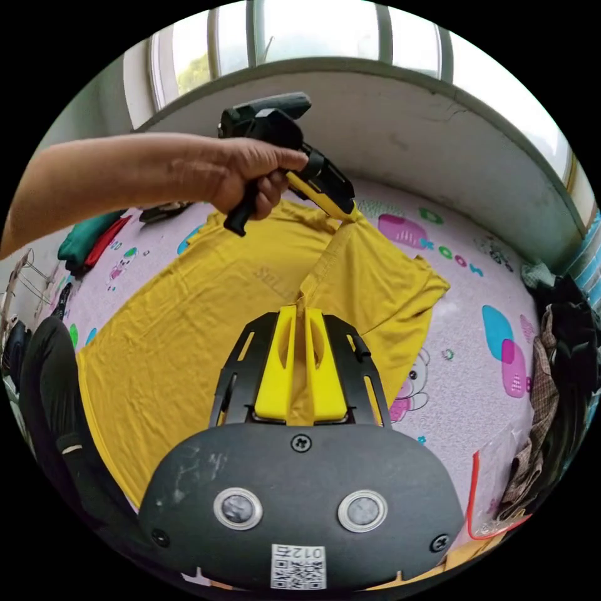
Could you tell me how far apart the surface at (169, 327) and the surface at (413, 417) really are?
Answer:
My estimate is 0.466 m.
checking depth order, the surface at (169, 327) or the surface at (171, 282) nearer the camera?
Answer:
That would be the surface at (169, 327).
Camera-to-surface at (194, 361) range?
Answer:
The camera is 0.263 m from the surface at (194, 361).
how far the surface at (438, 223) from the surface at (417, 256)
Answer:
It's about 0.310 m.
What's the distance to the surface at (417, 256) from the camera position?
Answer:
Somewhere near 0.349 m.
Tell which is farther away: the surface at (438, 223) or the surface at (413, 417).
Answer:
The surface at (438, 223) is more distant.
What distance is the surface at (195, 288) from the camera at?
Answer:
It's about 0.339 m away.
